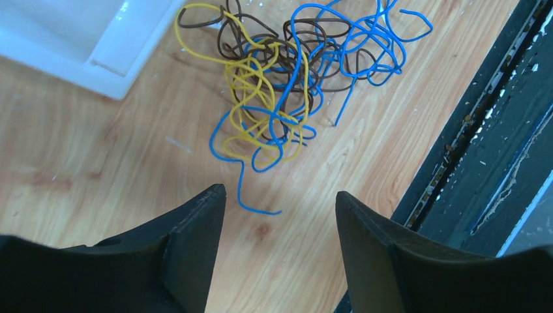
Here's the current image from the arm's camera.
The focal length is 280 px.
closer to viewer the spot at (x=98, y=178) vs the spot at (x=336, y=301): The spot at (x=98, y=178)
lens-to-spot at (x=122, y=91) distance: 7 inches
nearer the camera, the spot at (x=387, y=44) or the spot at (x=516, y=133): The spot at (x=387, y=44)
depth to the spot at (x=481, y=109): 11 inches
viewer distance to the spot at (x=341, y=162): 10 inches
